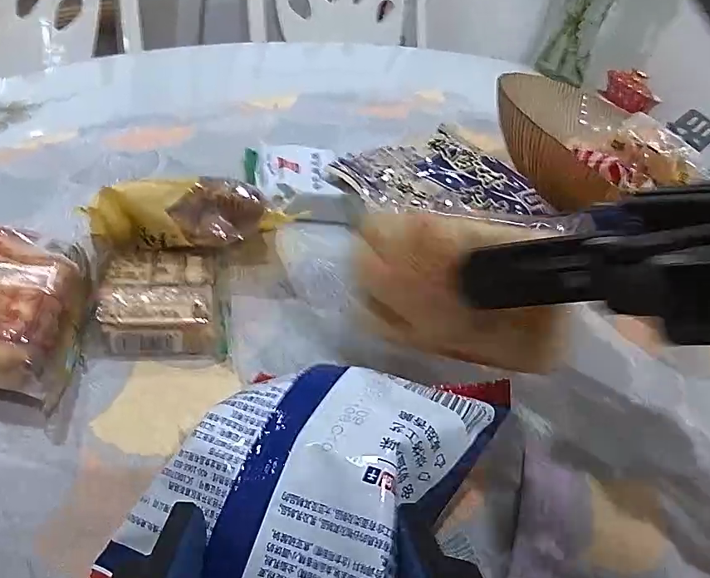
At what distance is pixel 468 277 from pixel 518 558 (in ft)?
0.317

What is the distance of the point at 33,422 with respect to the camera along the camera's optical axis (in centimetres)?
14.6

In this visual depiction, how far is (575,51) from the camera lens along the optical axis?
2.669 ft

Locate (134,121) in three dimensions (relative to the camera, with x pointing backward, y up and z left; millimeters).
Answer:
(-337, 129, 155)

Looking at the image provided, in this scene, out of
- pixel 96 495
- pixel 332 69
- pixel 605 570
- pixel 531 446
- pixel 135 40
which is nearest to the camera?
pixel 96 495

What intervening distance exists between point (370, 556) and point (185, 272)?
0.445ft

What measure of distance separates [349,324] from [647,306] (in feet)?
0.438

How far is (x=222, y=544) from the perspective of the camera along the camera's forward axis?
105 millimetres

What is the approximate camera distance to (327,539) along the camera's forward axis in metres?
0.105

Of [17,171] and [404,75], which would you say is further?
[404,75]

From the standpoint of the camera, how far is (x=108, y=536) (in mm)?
125

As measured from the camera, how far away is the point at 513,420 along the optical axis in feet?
0.655

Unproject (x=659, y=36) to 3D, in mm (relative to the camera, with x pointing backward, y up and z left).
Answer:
(-744, 497, -572)

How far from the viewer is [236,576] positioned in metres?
0.101

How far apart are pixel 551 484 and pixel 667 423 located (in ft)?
0.321

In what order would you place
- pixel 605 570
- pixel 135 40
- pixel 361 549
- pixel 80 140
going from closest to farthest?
pixel 361 549 → pixel 605 570 → pixel 80 140 → pixel 135 40

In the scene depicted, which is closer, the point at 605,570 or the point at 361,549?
the point at 361,549

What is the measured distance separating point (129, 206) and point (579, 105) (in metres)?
0.402

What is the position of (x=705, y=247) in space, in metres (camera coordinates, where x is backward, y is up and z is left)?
(-0.099, 0.014, -0.082)

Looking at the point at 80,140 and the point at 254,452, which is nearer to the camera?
the point at 254,452

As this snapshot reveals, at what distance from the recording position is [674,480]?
0.196 meters

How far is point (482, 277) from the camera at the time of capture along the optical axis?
5.76 inches

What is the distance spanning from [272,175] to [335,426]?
0.569 feet
